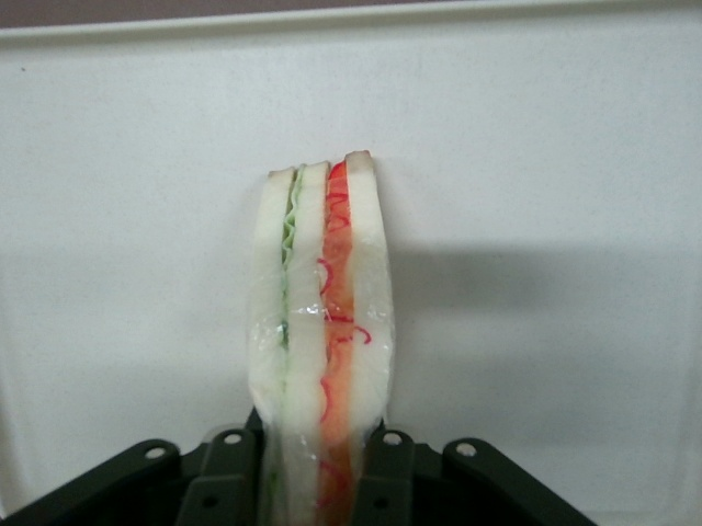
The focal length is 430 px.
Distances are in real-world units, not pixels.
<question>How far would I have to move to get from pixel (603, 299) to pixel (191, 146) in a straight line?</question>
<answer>roughly 20.7 centimetres</answer>
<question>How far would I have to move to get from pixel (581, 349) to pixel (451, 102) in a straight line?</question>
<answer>roughly 13.4 centimetres</answer>
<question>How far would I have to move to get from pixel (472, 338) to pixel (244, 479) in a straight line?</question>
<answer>roughly 14.0 centimetres</answer>
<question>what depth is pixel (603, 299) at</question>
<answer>roughly 20.2 centimetres</answer>
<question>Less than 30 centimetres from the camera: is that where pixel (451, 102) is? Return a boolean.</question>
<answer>true</answer>
